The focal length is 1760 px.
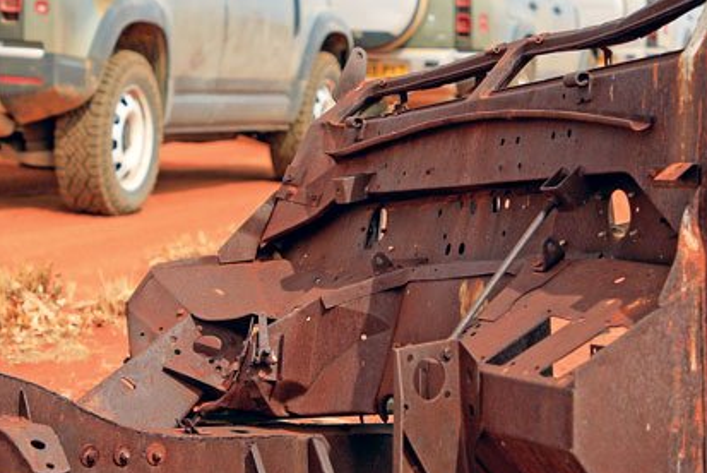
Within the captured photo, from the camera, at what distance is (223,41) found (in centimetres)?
1264

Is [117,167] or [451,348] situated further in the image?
[117,167]

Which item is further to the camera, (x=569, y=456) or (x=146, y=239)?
(x=146, y=239)

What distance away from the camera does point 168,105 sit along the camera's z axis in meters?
12.1

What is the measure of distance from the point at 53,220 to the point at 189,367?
7.07 metres

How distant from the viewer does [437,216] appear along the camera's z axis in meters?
4.17

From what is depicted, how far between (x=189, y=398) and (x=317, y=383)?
1.12 feet

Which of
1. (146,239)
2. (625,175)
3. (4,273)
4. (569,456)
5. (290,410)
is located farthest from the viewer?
(146,239)

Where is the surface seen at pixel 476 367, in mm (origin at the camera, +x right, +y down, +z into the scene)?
(212, 227, 3086)

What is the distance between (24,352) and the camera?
272 inches

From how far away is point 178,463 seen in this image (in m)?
3.78

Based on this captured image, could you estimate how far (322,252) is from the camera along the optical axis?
460cm

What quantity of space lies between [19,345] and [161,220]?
447 centimetres

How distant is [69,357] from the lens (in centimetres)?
688

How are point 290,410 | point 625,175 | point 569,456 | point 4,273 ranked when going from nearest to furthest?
point 569,456 → point 625,175 → point 290,410 → point 4,273

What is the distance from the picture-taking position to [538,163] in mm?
3724

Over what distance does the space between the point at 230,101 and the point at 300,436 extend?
30.0 ft

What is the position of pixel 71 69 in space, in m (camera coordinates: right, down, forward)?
(-1.73, -1.02, 10.65)

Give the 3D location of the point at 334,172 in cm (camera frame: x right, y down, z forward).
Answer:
(-5, -17, 455)

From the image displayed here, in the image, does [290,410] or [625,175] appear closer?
[625,175]

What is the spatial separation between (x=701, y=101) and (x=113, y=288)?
501 cm

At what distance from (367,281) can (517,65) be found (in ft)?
2.02

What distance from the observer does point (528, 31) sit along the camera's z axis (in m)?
18.5
